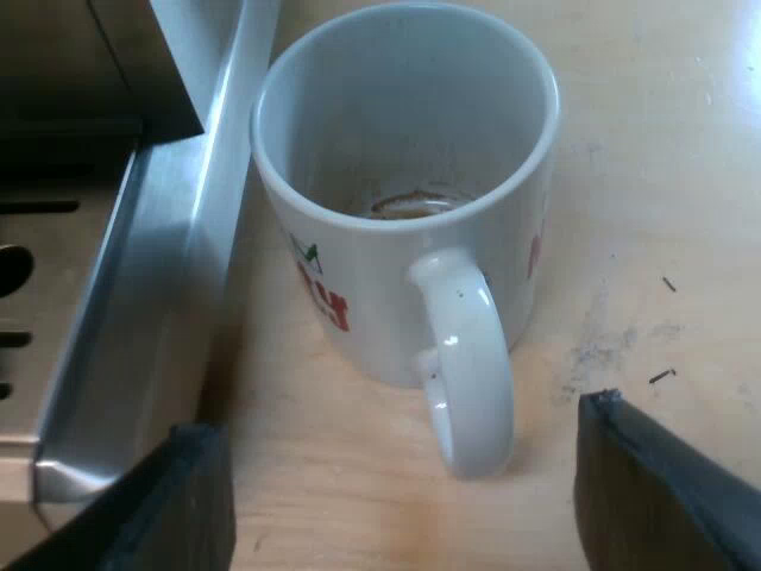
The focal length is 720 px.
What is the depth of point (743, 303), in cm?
26.2
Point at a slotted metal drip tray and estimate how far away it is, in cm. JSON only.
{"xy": [57, 271], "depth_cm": 22.3}
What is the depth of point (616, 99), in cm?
31.8
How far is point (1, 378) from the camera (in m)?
0.204
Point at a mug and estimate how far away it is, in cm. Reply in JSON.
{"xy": [406, 225], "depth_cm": 17.3}
